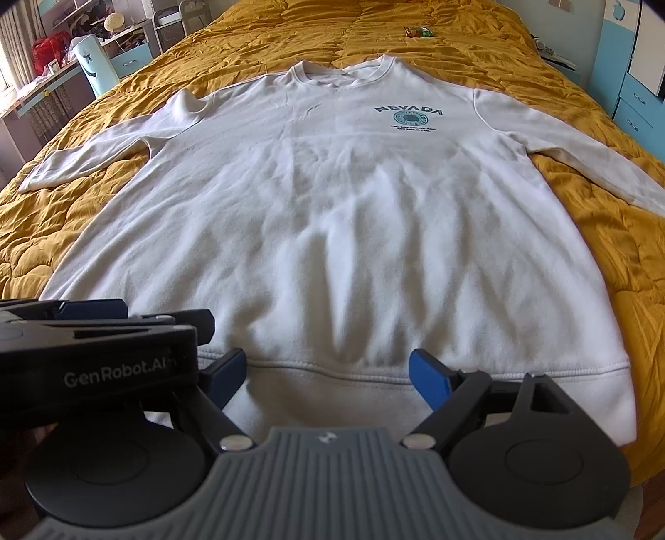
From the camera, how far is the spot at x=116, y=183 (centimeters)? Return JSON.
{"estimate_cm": 33.3}
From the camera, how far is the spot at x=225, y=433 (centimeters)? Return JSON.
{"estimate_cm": 6.0}
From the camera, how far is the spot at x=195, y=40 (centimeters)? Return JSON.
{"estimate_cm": 96.4}
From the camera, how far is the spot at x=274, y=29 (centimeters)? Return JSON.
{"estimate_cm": 96.7}
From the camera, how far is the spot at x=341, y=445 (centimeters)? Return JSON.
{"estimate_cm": 5.5}
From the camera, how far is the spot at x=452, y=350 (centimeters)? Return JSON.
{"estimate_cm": 15.4}
